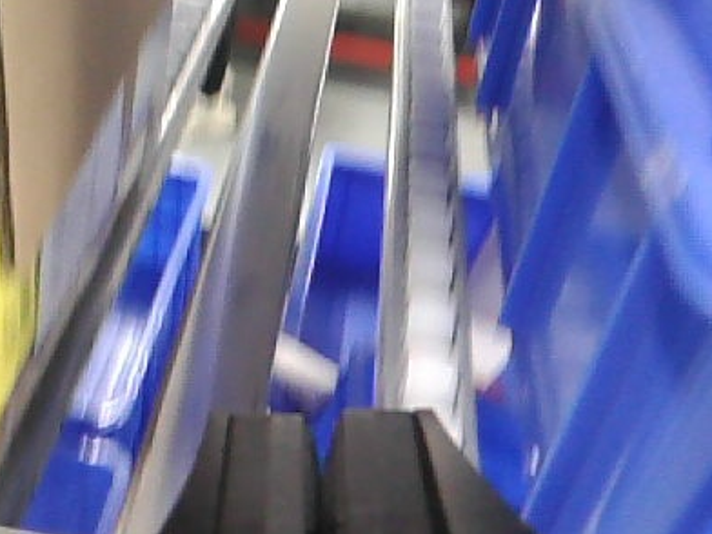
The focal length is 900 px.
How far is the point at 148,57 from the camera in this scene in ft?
1.271

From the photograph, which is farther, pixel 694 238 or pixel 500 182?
pixel 500 182

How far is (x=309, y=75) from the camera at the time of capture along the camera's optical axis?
580mm

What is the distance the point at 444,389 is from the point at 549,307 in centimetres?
5.9

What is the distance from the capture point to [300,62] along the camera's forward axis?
588 millimetres

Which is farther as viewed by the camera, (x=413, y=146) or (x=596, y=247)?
(x=413, y=146)

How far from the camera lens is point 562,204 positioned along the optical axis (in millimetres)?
347

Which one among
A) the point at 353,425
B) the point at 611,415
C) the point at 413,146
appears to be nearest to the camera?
the point at 353,425

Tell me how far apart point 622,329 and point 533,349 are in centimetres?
14.1

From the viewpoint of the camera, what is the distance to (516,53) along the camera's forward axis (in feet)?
1.706

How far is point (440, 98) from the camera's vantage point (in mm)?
509

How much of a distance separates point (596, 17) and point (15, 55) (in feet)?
0.624

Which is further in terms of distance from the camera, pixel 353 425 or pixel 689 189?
pixel 689 189

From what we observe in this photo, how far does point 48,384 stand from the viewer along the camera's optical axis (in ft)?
1.091

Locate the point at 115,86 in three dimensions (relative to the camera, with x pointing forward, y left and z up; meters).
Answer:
(0.324, 0.089, 0.067)

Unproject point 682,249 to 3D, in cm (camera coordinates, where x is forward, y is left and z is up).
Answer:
(18.8, -6.6, 0.4)

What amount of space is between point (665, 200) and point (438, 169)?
0.256 meters

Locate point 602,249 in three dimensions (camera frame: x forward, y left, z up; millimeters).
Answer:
(304, -82, 6)

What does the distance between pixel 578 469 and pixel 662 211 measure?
10.8 cm

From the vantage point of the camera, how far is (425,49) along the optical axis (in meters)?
0.551

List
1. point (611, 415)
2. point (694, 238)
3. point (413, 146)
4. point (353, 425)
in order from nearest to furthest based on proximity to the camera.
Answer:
point (353, 425), point (694, 238), point (611, 415), point (413, 146)

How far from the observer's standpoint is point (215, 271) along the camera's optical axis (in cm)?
43.1

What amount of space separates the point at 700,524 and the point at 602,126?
0.138 metres
